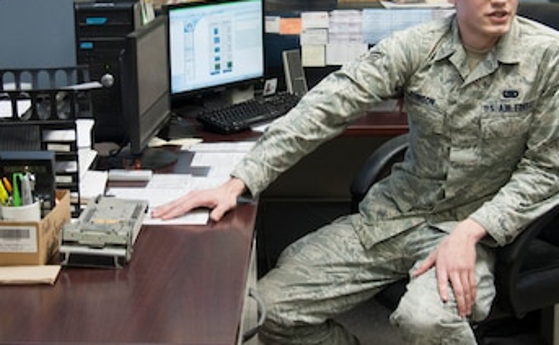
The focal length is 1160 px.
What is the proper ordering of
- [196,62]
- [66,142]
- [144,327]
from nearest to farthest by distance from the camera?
[144,327], [66,142], [196,62]

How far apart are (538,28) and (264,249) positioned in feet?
5.23

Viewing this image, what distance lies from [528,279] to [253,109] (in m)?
1.02

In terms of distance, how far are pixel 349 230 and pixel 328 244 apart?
0.07 metres

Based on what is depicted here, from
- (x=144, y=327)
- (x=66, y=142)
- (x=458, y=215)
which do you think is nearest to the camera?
(x=144, y=327)

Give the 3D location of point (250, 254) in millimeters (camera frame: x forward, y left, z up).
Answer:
(2269, 57, -161)

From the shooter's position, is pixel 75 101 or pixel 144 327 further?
pixel 75 101

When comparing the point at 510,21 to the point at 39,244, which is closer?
the point at 39,244

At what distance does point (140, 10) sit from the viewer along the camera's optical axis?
10.4 ft

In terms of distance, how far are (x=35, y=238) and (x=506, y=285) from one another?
1.10 meters

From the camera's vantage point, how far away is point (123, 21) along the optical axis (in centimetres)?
309

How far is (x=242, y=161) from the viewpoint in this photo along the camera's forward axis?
8.57 ft

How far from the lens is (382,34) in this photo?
147 inches

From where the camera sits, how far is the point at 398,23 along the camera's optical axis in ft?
12.2

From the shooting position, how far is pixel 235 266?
214cm

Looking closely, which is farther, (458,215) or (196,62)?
(196,62)

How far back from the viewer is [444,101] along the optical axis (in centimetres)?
268

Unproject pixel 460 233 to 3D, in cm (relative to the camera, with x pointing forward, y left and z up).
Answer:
(257, -40, -13)

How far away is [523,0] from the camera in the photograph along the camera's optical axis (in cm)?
343

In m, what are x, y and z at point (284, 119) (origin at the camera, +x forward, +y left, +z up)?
(2.69, -0.01, 0.12)

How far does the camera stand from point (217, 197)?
246 cm

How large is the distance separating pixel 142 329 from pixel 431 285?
927 mm

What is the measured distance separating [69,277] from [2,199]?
0.62ft
